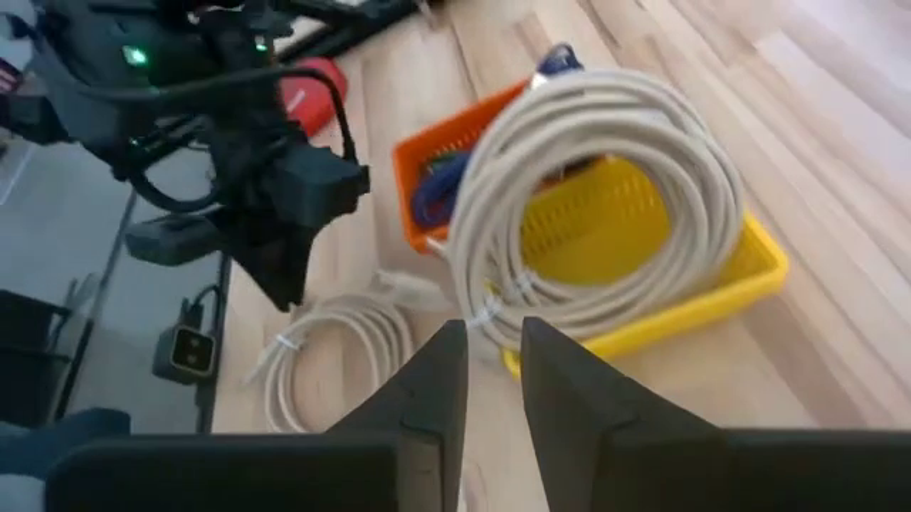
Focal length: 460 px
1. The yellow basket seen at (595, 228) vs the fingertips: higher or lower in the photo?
Higher
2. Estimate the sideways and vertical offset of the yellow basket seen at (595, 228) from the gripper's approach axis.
Right: 9.7 cm / down: 4.5 cm
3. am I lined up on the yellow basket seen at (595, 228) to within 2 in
Nope
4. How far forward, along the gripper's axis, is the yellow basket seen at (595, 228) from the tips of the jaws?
Approx. 23.9 cm
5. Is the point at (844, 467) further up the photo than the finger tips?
Nope
